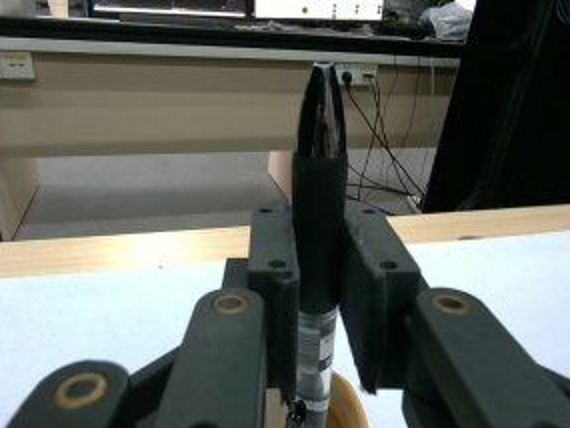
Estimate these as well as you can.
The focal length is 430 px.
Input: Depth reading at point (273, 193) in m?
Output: I'd estimate 2.25 m.
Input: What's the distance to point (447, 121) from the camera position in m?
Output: The depth is 1.53 m.
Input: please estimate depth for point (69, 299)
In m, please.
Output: The camera is 0.33 m from point (69, 299).
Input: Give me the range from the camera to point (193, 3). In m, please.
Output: I'd estimate 1.92 m.
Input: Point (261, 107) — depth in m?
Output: Its depth is about 1.68 m.
